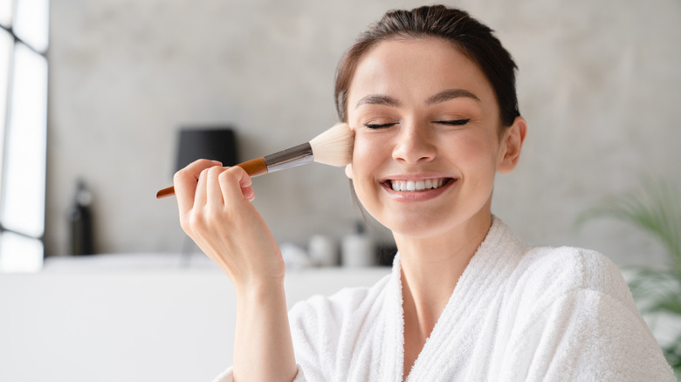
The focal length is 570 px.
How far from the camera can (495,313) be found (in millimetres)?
769

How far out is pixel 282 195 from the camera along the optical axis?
103 inches

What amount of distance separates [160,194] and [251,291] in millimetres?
189

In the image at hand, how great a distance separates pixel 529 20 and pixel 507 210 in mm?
833

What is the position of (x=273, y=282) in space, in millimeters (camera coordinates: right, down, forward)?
(-91, 124, 779)

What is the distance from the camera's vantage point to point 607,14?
247cm

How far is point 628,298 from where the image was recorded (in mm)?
690

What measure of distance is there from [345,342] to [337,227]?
166 centimetres

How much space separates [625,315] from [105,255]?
2.45 metres

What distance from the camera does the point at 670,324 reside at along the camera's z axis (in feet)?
5.97

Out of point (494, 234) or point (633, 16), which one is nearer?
point (494, 234)

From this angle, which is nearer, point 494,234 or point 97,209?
point 494,234

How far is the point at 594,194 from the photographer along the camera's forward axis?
8.14 ft

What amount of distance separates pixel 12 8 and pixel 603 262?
265 cm

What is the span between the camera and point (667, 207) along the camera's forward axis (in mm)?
2395

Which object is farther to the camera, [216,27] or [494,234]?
[216,27]

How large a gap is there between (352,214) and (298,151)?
170cm

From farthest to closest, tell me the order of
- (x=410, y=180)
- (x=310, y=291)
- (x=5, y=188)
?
(x=5, y=188)
(x=310, y=291)
(x=410, y=180)

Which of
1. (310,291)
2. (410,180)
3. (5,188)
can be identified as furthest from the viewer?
(5,188)

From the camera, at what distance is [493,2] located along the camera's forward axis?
2520 millimetres

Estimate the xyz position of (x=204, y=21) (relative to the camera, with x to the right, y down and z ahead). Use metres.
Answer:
(-0.62, -0.78, 2.63)

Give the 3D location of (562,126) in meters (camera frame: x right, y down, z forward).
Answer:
(0.96, -0.28, 2.49)

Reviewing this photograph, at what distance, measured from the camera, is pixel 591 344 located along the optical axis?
1.96 ft
